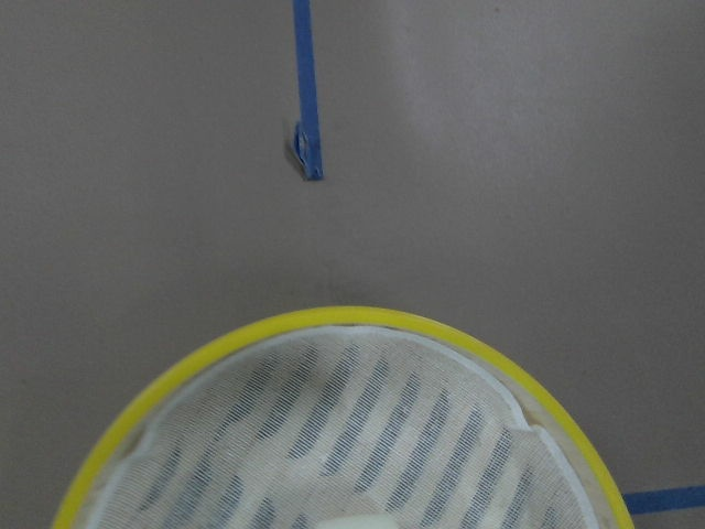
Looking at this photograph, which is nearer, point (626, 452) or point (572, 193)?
point (626, 452)

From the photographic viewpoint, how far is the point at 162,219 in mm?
267

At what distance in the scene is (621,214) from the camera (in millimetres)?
288

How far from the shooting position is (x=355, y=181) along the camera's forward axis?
28.0cm

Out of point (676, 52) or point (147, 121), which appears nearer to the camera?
point (147, 121)

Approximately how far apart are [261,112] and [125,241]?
0.101 metres

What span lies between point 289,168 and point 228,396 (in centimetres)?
12.5

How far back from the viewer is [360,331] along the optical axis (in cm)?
22.7

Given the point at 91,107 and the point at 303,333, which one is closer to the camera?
the point at 303,333

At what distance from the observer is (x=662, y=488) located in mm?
254

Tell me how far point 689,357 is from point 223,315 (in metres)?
0.246

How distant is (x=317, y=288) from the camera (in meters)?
0.264

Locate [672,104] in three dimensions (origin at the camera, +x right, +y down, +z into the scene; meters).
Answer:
(0.193, -0.099, 0.309)

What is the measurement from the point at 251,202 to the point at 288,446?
12.6 cm

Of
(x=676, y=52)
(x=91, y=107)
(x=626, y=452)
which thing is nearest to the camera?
(x=626, y=452)

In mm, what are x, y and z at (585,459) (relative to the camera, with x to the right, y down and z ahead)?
(97, 80, 213)

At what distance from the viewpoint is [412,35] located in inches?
11.96

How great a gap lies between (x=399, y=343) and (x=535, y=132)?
0.508 ft

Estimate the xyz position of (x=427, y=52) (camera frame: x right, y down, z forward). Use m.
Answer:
(0.044, -0.127, 0.302)

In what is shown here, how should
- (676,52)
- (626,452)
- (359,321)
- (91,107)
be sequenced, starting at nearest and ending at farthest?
(359,321) < (626,452) < (91,107) < (676,52)

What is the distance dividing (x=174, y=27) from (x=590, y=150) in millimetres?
249

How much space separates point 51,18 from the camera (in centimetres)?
28.8

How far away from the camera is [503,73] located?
0.303 m
